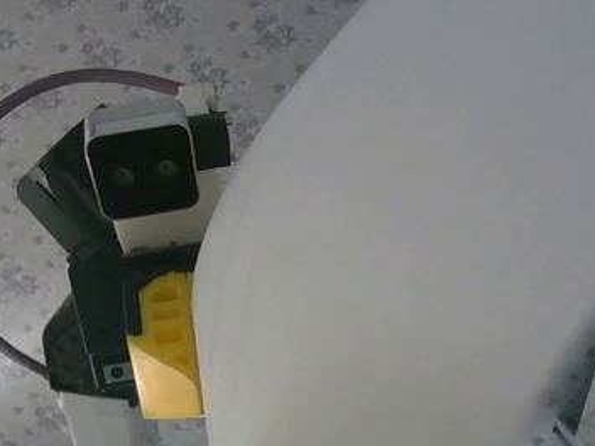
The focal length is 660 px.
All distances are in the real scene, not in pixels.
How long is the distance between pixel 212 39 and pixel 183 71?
0.160ft

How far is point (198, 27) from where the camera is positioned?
0.763m

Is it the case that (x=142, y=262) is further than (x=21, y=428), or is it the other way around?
(x=21, y=428)

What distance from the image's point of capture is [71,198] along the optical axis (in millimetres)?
344

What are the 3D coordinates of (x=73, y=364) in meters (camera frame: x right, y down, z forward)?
(-0.134, 0.084, 0.381)

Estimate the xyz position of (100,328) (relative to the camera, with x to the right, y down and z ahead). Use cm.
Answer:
(-8.9, 4.8, 28.9)

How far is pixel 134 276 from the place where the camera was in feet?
0.926

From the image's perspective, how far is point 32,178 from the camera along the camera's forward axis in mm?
350

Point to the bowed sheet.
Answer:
(494,237)

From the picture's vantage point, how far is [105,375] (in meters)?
0.299

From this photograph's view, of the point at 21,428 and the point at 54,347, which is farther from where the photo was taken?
the point at 21,428

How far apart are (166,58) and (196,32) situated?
45 mm

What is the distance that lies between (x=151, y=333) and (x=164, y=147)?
7.4cm

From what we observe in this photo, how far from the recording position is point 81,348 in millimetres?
374

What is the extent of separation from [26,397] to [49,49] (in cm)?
44.2

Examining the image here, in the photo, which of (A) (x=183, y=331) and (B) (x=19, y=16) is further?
(B) (x=19, y=16)

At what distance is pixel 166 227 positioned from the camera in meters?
0.289

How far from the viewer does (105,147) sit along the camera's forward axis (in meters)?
0.255
